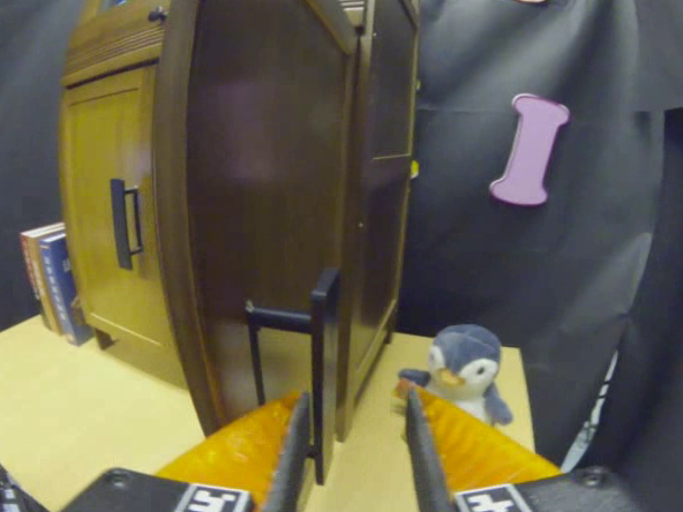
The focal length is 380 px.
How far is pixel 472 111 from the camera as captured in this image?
791 millimetres

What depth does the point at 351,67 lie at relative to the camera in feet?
1.021

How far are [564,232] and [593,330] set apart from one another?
0.341 metres

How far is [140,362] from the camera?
0.677 meters

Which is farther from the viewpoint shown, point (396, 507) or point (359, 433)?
point (359, 433)

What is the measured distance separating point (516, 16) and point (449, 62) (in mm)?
253

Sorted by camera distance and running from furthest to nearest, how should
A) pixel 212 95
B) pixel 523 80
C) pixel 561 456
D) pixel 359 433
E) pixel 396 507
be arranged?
pixel 561 456, pixel 523 80, pixel 359 433, pixel 396 507, pixel 212 95

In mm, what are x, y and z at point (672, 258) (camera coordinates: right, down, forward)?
(697, 10, 545)

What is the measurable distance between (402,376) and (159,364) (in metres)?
0.498

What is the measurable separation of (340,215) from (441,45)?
2.314 feet

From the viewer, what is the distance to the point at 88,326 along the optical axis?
0.710 meters

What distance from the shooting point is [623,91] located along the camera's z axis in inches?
25.59

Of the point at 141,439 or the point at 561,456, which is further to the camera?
the point at 561,456

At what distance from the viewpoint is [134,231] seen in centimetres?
49.1

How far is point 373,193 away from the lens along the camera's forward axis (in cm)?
41.2

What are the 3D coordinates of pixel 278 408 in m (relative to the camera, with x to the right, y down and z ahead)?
(-0.025, 0.068, 0.131)

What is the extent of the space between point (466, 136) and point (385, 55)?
0.511 meters

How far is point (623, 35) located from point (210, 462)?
1188 millimetres

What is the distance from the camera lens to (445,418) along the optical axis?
0.115 metres

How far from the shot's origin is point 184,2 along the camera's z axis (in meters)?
0.076

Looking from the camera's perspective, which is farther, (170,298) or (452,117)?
(452,117)

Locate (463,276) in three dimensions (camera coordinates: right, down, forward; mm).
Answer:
(326, 62, 948)

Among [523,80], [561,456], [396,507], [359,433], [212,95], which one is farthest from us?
[561,456]
